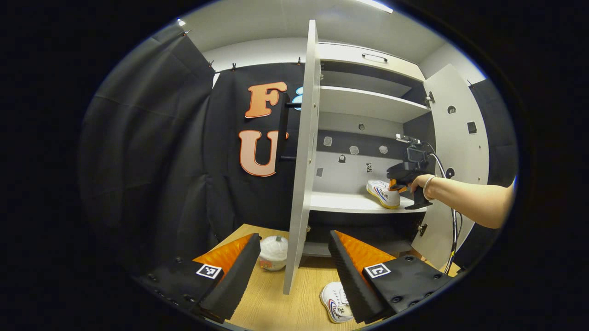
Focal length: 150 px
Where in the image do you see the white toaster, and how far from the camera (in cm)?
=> I don't see any white toaster in this image.
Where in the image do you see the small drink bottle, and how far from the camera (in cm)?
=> This image doesn't seem to have a small drink bottle in it.
